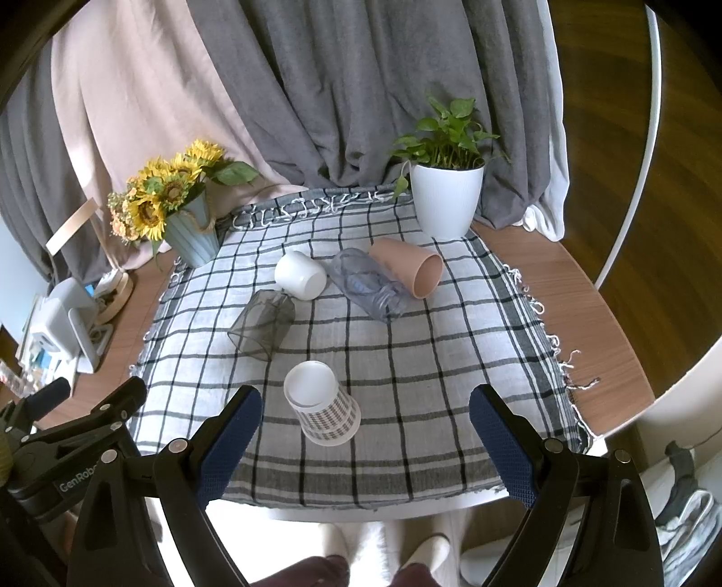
<question>which is nearer, the patterned paper cup at (x=327, y=406) or the round wooden table at (x=564, y=280)</question>
<answer>The patterned paper cup</answer>
<question>Is the spot at (x=301, y=149) nearer to the point the photo was taken from than the spot at (x=340, y=306)? True or false?</question>
<answer>False</answer>
<question>the depth at the spot at (x=170, y=434)? No need to be exact.</question>
<answer>31 cm</answer>
<question>What depth does the camera see the spot at (x=460, y=346) at? No need to be exact.</question>
<answer>36 cm</answer>
<question>Give the depth of the spot at (x=554, y=163) relative to the camera. No need to be exact.</question>
<answer>41 cm</answer>
<question>distance camera the spot at (x=409, y=483)
No need to be exact.</question>
<answer>25 cm</answer>
